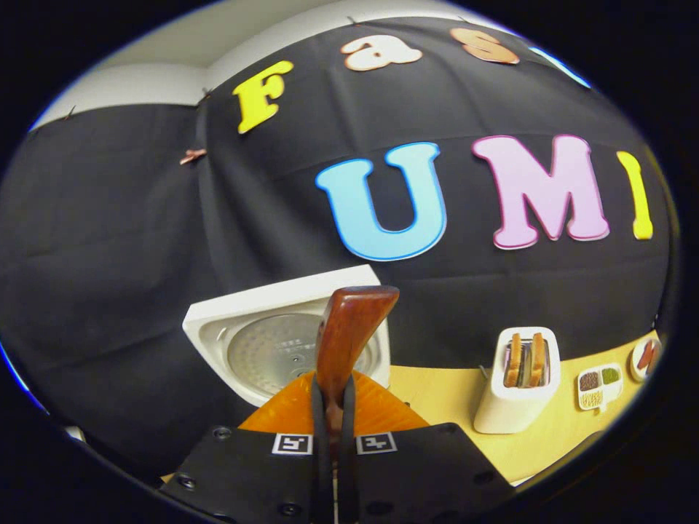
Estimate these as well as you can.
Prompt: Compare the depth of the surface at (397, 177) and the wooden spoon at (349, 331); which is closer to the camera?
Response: the wooden spoon at (349, 331)

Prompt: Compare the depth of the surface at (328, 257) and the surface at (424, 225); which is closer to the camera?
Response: the surface at (424, 225)

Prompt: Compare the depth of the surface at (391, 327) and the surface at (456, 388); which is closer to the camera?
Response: the surface at (456, 388)

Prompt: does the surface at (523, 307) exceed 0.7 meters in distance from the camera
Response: no

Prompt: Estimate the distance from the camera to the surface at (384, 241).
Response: 0.584 meters

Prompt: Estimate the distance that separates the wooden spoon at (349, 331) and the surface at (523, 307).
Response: 0.600 meters

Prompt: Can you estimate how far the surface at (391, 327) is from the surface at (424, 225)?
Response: 0.335 meters

